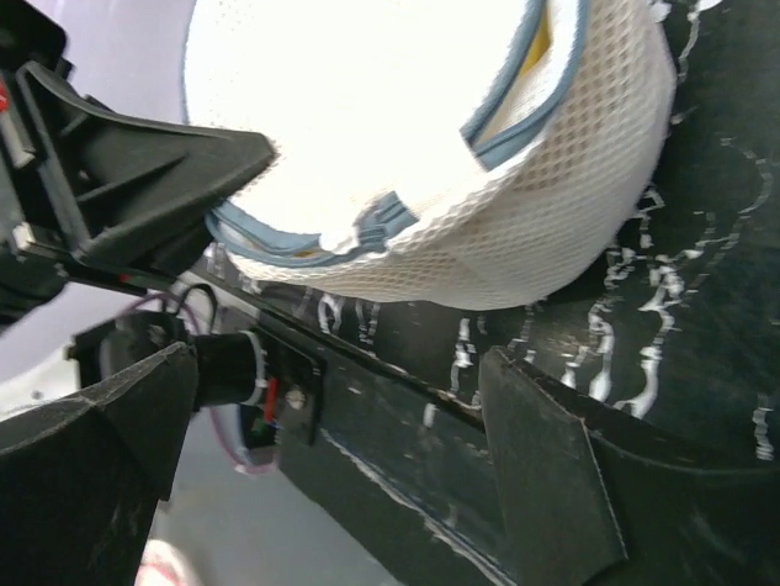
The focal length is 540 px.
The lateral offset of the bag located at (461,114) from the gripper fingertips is 35 mm to the right.
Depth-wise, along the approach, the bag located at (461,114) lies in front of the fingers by 48 mm.
